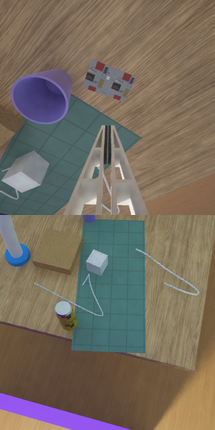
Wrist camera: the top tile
Input: Are the camera and the card at (108,81) separated by more than 40 centimetres? (yes/no)
Output: No.
Input: Depth reading at the surface at (34,34)? Roughly is fine.
Output: Approximately 19 centimetres.
Input: What is the distance between the card at (108,81) and the cup at (42,96), measured point to point? Roughly is fine.
Output: Roughly 11 centimetres.
Input: What is the true 3D distance from the block at (26,172) to the surface at (34,34)? Roughly is fine.
Output: Somewhere around 27 centimetres.
